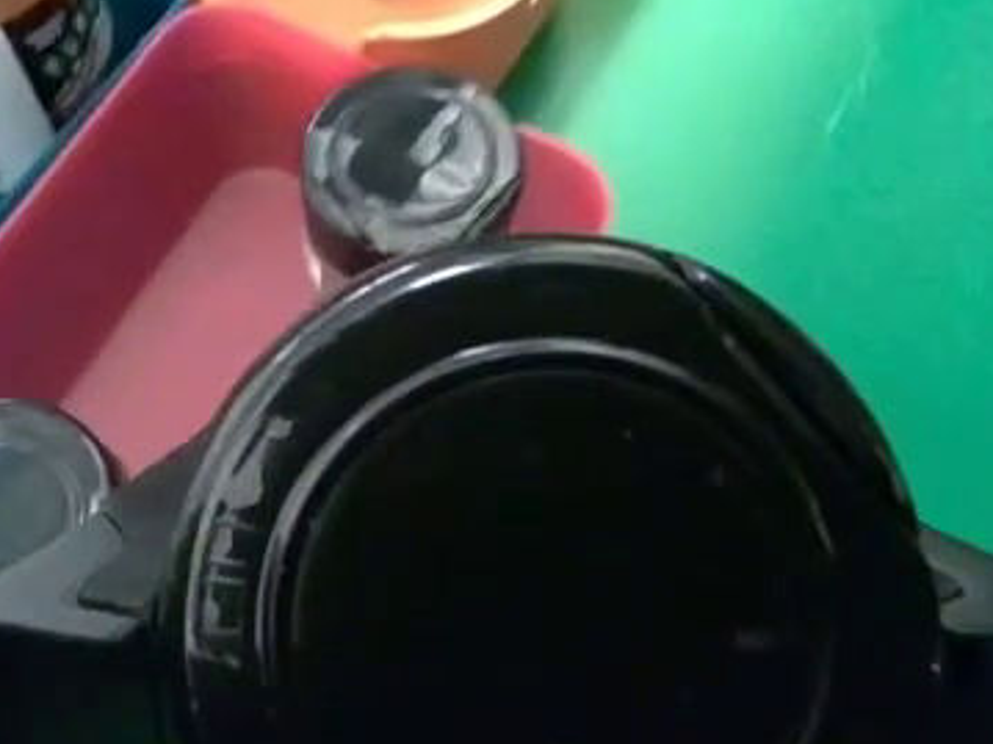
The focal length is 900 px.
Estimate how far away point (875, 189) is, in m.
0.298
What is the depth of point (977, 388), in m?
0.269
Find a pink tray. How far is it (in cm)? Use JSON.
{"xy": [134, 286], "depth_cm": 27.0}
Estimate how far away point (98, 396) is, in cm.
26.1
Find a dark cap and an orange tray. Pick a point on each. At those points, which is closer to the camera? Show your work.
Dark cap: pixel (410, 139), depth ≈ 17.4 cm
Orange tray: pixel (460, 23), depth ≈ 22.1 cm
Compare the depths: 17.4 < 22.1
Closer to the camera: dark cap
